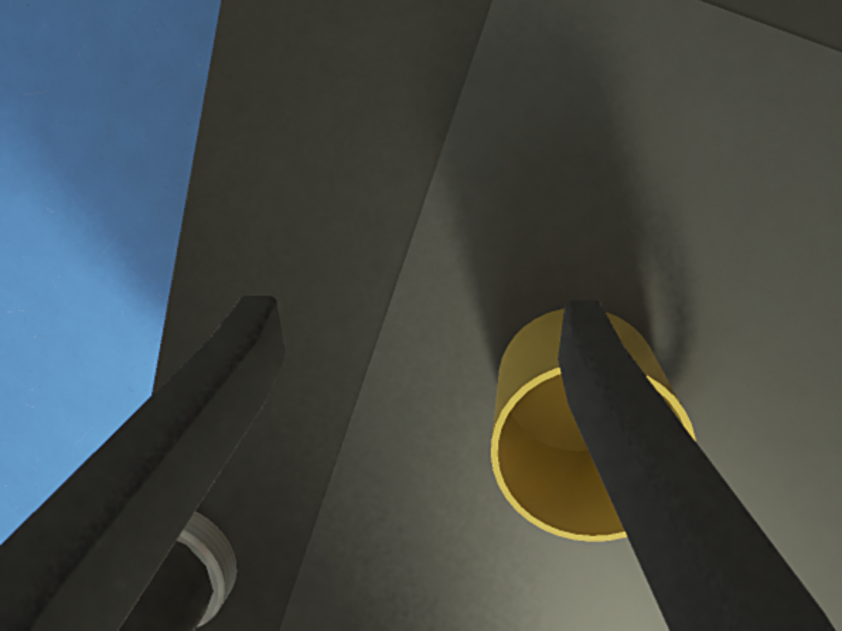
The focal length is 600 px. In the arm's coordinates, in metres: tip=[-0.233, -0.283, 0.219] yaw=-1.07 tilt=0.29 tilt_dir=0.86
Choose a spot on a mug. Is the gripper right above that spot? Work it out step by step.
Mug: pixel (551, 437)
Where the gripper would land: (473, 226)
Offset right in the image ≈ 0.049 m
Offset up in the image ≈ -0.125 m
Image right, in the arm's axes = (cos(yaw), sin(yaw)) = (cos(-1.07), sin(-1.07)) = (0.480, -0.877)
Image up, in the arm's axes = (-sin(yaw), cos(yaw)) = (0.877, 0.480)
Move = offset right × image right + offset up × image up = 0.049 × (0.480, -0.877) + (-0.125) × (0.877, 0.480) = (-0.086, -0.103) m
Goal = tip + move = (-0.233, -0.283) + (-0.086, -0.103) = (-0.319, -0.386) m
Length of the move = √((-0.086)² + (-0.103)²) = 0.134 m
Lined up (within 0.02 m)? 0.134 ≥ 0.02, so no
